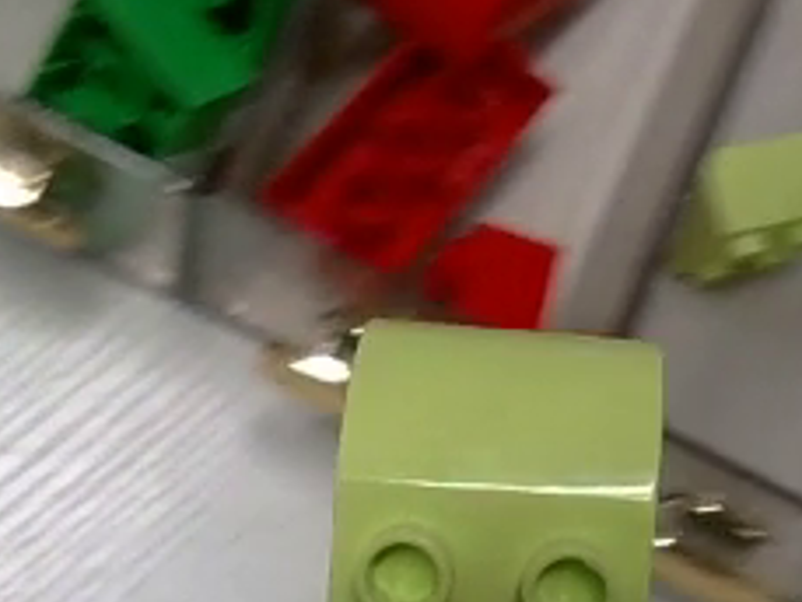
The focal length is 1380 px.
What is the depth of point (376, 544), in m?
0.137
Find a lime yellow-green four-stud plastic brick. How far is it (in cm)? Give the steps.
Position in the image: (495, 481)
Edges: (331, 554), (652, 580)
Size in pixels = sqrt((652 - 331)^2 + (580 - 554)^2) = 322 px
Real size: about 3.3 cm
Distance = focal length * real size / size in pixels = 1380 * 3.3 / 322 = 14.1 cm
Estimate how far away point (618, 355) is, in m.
0.148
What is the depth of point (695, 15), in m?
0.341
